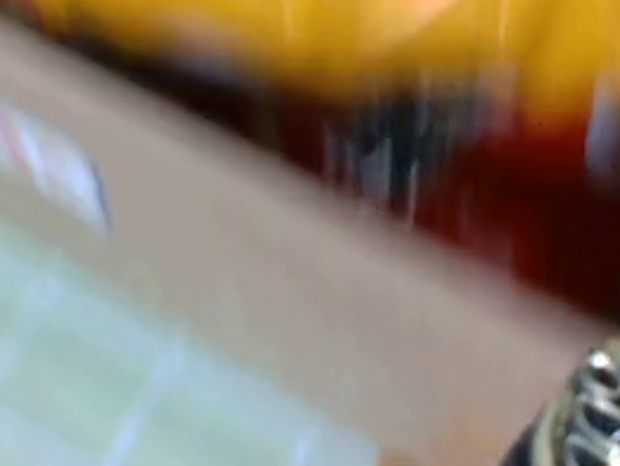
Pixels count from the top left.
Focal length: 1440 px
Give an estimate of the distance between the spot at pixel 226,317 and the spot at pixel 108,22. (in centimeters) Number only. 8.7
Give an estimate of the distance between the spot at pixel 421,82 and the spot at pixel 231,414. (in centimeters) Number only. 12.9
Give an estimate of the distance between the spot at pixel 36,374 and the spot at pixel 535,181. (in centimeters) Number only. 15.8
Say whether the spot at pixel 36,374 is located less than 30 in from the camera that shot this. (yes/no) Yes
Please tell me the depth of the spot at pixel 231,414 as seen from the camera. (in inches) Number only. 16.1
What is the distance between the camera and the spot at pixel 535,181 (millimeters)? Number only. 344
